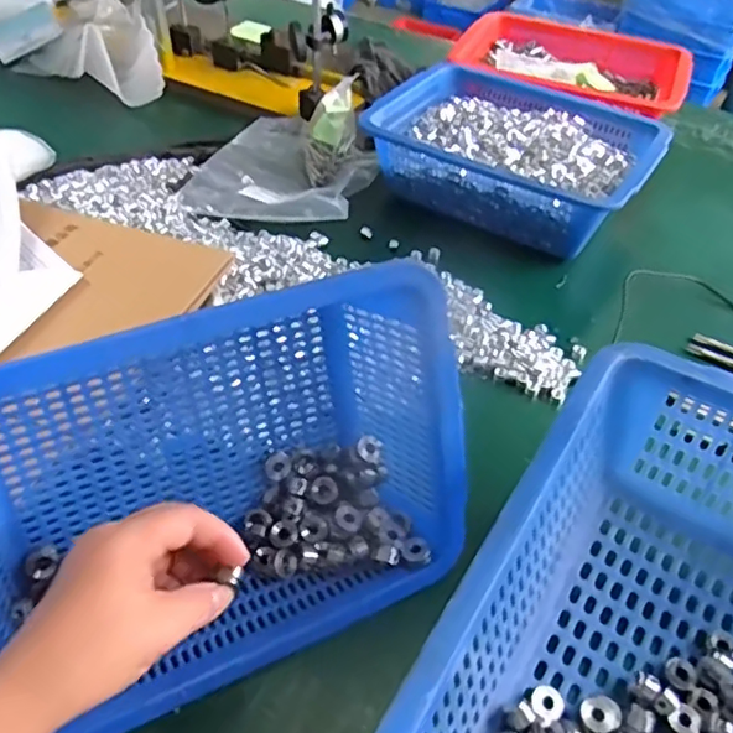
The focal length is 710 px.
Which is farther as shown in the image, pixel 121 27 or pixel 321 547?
pixel 121 27

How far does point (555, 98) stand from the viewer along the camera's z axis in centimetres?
88.7

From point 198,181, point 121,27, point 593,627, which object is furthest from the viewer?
point 121,27

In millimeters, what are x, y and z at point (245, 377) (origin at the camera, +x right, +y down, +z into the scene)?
(-82, 7, 480)

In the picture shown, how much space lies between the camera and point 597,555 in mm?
500

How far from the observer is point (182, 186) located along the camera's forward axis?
2.621ft

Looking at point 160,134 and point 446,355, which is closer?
point 446,355

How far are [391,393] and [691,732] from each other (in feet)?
0.885

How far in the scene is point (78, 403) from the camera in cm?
43.5

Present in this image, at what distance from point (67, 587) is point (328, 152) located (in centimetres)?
63.8

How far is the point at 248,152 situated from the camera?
0.868 metres

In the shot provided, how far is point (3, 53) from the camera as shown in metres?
1.037

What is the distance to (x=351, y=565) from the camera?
48.4 centimetres

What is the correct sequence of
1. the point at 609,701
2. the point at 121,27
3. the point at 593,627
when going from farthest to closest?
the point at 121,27 → the point at 593,627 → the point at 609,701

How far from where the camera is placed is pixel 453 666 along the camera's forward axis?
34.7 centimetres

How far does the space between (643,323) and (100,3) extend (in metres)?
0.949

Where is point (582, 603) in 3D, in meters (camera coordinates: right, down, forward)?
(0.146, 0.160, 0.477)

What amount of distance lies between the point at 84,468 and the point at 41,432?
0.037 meters

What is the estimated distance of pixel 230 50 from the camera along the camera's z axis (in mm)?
1027

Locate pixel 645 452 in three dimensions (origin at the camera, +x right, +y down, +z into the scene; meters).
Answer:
(0.202, 0.062, 0.512)

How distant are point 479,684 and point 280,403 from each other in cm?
22.2

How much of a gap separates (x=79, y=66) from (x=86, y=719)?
35.71 inches

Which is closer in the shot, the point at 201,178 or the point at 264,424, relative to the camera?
the point at 264,424
